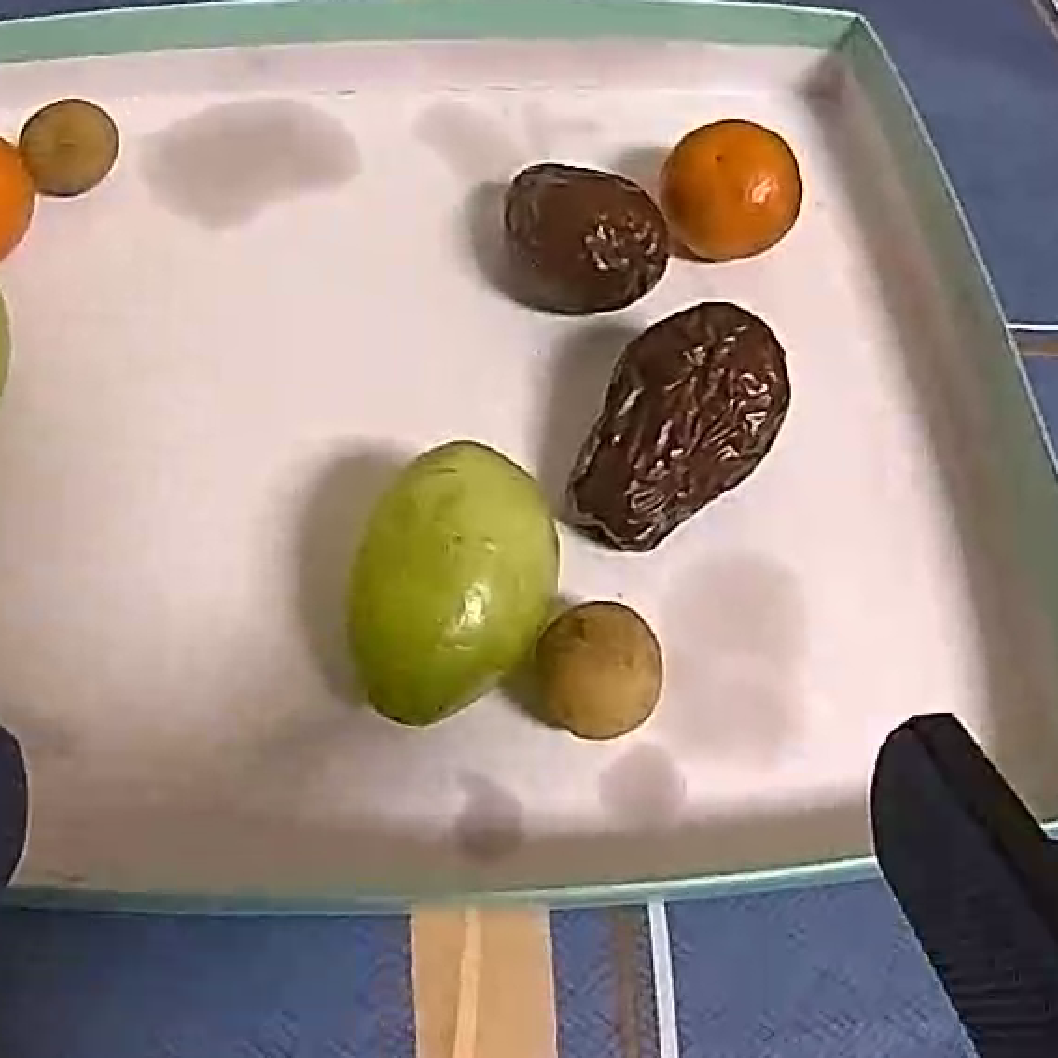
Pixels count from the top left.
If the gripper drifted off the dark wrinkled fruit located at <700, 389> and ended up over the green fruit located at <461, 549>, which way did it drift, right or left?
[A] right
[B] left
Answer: B
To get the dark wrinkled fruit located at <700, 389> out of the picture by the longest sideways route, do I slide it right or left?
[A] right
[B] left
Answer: B
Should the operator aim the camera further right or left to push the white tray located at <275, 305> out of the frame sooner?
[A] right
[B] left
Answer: A
